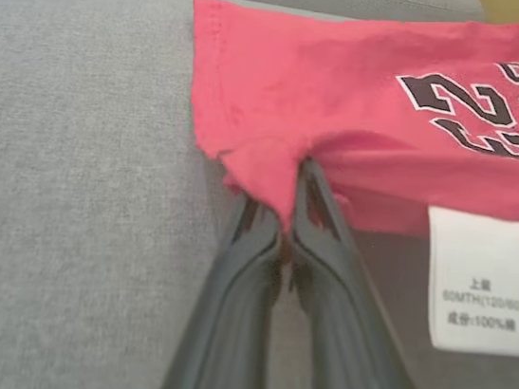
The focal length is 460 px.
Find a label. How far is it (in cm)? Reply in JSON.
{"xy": [479, 306], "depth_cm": 10.6}
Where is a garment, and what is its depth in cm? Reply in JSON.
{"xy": [450, 114], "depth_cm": 28.6}
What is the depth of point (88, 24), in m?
0.290
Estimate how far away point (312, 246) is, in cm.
7.9
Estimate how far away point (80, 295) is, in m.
0.159
